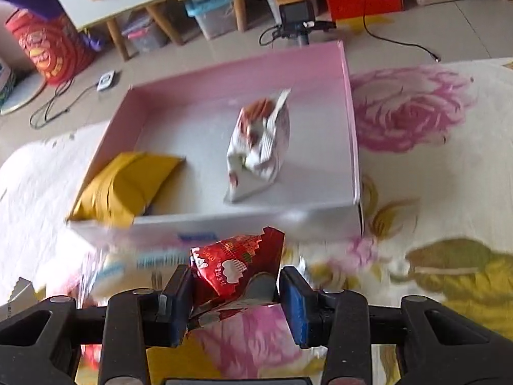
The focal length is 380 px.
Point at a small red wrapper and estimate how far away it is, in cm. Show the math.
Location: (226, 266)
Opposite edges: (198, 279), (281, 255)
Apparent size = sqrt((281 - 198)**2 + (279 - 255)**2) = 86 px
Real size ~ 3.0 cm
Depth = focal length * real size / apparent size = 380 * 3.0 / 86 = 13.3 cm
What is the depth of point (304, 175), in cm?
32.6
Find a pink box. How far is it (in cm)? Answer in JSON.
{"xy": [186, 116], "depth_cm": 43.0}
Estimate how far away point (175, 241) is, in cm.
30.5
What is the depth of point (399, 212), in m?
0.276
